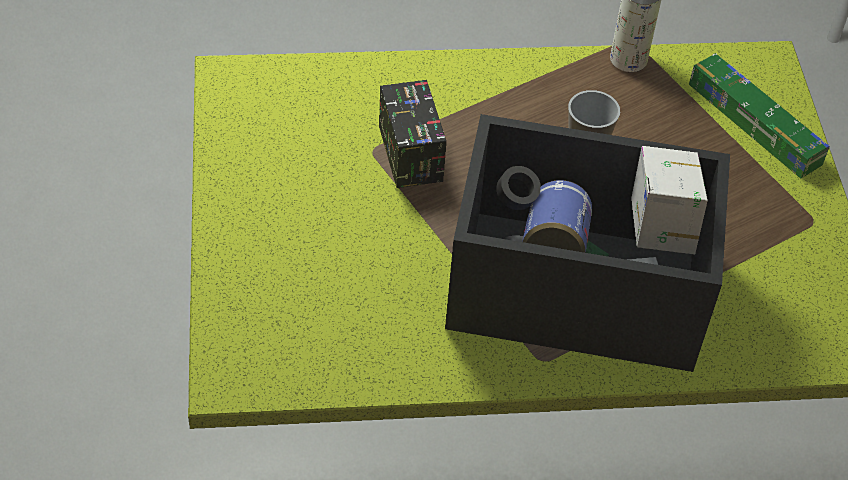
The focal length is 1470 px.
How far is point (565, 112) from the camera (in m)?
2.015
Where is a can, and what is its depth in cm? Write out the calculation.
Pixel: (560, 217)
Endpoints: (529, 209), (590, 219)
Size in pixels = √((590 - 529)² + (219 - 209)²) = 62 px
Actual size ≈ 7.1 cm
Depth = focal length × actual size / size in pixels = 1470 × 7.1 / 62 = 168.3 cm
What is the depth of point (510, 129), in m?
1.760
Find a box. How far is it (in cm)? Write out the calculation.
Pixel: (759, 115)
Endpoints: (697, 64), (819, 166)
Size in pixels = √((819 - 697)² + (166 - 64)²) = 159 px
Actual size ≈ 22.0 cm
Depth = focal length × actual size / size in pixels = 1470 × 22.0 / 159 = 203.4 cm
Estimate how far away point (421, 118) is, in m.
1.886
